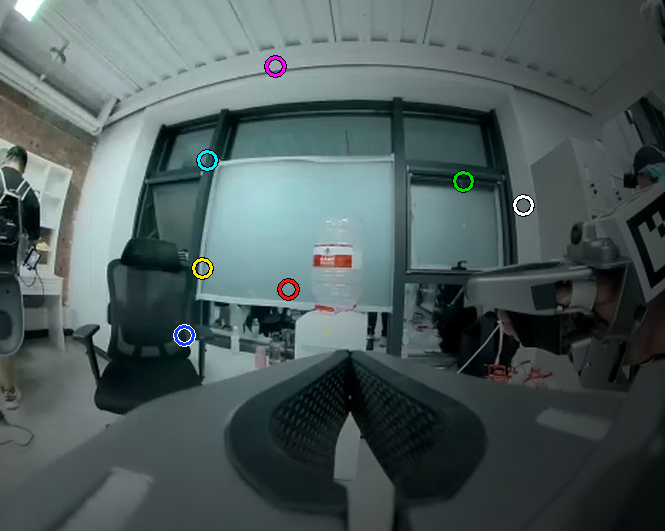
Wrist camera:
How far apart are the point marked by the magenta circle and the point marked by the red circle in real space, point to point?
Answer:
1.80m
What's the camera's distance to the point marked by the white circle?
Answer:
1.19m
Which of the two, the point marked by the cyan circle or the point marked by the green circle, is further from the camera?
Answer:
the point marked by the cyan circle
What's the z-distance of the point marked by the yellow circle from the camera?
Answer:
1.69m
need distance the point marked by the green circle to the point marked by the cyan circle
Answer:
2.18m
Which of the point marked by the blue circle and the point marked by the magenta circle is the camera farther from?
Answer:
the point marked by the magenta circle
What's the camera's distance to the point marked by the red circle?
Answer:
1.60m
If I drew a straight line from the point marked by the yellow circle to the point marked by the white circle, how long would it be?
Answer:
2.56m
